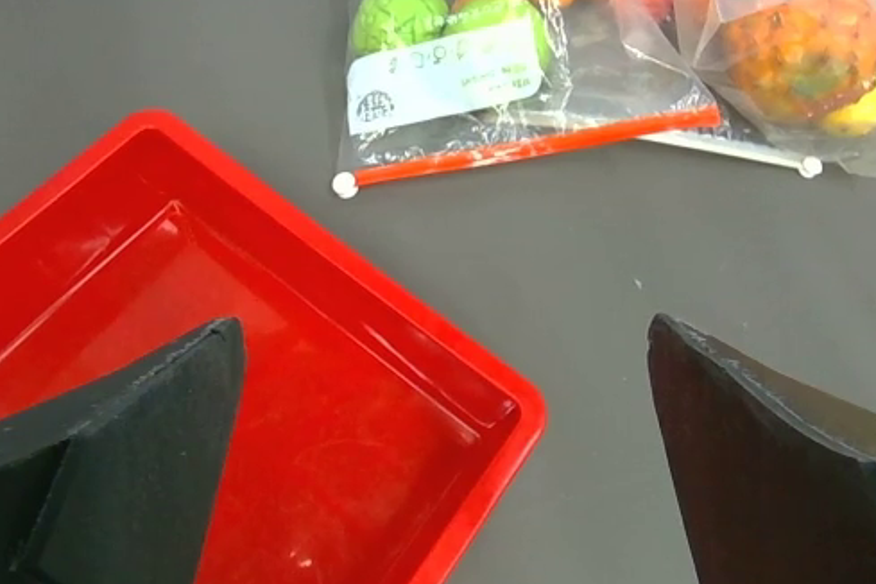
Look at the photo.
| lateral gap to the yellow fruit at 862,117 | 11.1 inches to the right |
